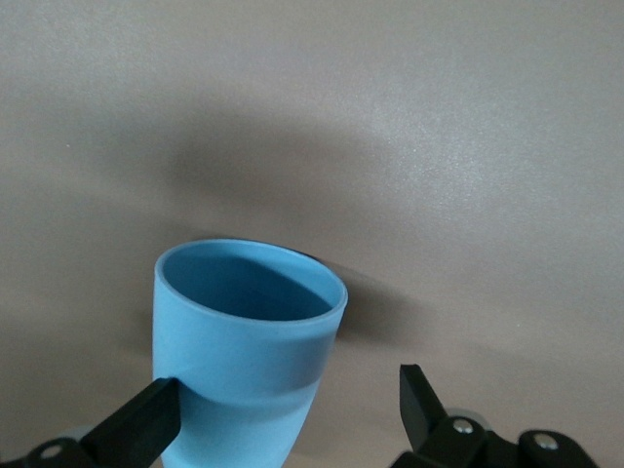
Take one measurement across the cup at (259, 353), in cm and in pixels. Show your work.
Actual span ≈ 7.0 cm
Edge pixels: (153, 353), (329, 353)
Apparent span = 329 − 153 = 176 px
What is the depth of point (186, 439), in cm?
14.7
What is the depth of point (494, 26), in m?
0.15
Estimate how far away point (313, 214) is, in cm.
17.5
